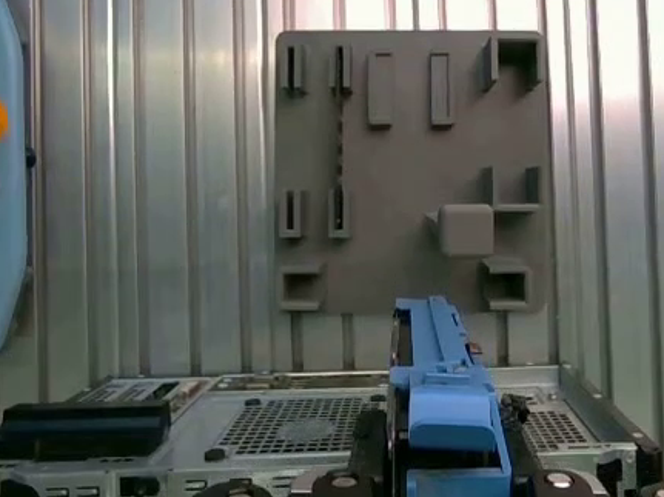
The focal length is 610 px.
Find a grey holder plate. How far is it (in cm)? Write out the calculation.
Location: (413, 186)
Edges: (276, 172), (549, 172)
Apparent size = 549 - 276 = 273 px
Real size ≈ 20.2 cm
Depth = focal length × real size / apparent size = 610 × 20.2 / 273 = 45.1 cm
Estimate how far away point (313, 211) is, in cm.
46.3
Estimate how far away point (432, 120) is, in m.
0.458
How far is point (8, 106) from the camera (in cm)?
43.0
